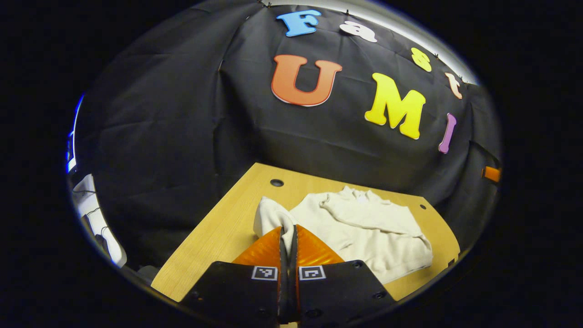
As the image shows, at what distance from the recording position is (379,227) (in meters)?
0.332

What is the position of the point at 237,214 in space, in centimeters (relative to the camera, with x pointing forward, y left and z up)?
(32.7, 13.1, -13.2)

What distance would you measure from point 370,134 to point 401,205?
15.82 inches

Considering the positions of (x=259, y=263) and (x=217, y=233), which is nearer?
(x=259, y=263)

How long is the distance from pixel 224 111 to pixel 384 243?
2.691 feet

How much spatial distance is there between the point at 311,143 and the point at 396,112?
44.4 centimetres

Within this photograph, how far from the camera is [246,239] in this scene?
262 millimetres

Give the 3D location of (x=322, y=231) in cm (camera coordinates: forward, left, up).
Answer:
(31.2, -7.6, -17.4)

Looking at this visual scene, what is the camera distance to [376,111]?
0.511 meters

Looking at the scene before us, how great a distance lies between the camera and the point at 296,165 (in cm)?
67.7

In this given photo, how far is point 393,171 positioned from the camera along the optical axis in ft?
2.011

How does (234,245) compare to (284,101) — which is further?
(284,101)

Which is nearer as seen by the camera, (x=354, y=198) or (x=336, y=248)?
(x=336, y=248)

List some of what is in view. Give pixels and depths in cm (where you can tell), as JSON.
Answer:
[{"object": "wooden table", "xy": [218, 237], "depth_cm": 24.6}, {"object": "white desk", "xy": [93, 214]}, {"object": "cream long-sleeved garment", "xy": [364, 232], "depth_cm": 31.9}]

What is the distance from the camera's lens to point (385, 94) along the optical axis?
471 mm

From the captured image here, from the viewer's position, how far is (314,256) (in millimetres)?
82

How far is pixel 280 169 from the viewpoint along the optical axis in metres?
0.637

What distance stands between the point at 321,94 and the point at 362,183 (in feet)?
1.704
